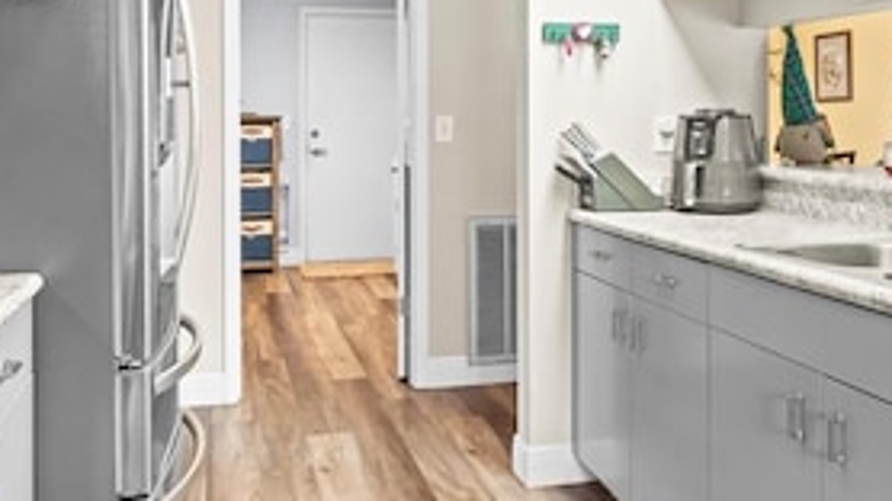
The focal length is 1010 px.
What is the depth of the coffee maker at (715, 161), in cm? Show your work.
Endpoints: (715, 108), (715, 214)
Physical size ≈ 33.7 cm
Apparent size = 214 - 108 = 106 px
Distance = focal length × physical size / apparent size = 1010 × 33.7 / 106 = 321.1 cm
